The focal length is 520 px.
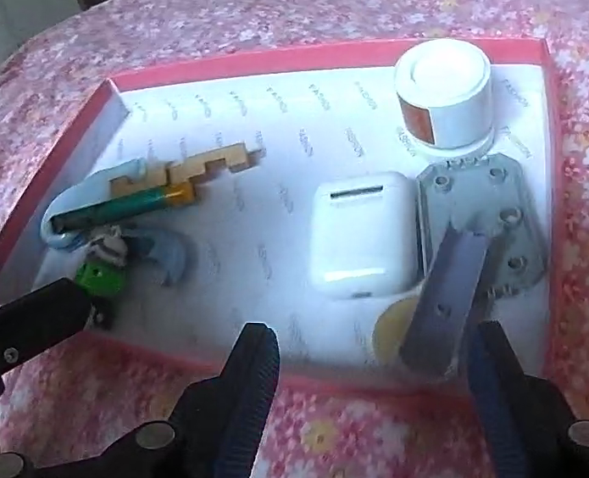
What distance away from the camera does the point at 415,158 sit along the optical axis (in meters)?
0.237

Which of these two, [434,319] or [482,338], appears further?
[434,319]

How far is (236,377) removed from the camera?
10.1 centimetres

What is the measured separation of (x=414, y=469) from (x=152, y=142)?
0.807 ft

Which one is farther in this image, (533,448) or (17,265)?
(17,265)

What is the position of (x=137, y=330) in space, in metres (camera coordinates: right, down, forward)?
(-0.074, 0.043, 0.236)

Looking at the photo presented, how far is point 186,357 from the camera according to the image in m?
0.216

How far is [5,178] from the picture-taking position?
0.380 metres

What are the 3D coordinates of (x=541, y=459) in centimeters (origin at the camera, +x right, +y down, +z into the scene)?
(3.7, 3.5, 7.0)

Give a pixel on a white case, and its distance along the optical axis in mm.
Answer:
(363, 230), 199 mm

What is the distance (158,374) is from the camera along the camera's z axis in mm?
218

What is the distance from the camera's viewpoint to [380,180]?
0.683 ft

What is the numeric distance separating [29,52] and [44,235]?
431 millimetres

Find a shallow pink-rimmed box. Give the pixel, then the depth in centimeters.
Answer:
(553, 175), 18.2 centimeters

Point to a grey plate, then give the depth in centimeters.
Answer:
[486,218], 19.8 centimeters

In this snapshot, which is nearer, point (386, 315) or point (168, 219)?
point (386, 315)

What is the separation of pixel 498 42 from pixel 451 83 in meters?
0.055

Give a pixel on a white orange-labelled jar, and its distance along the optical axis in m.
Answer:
(447, 95), 0.194 m

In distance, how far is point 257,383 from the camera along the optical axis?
0.104 meters

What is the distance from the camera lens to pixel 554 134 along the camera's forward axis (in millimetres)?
187

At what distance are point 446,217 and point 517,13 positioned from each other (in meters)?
0.176
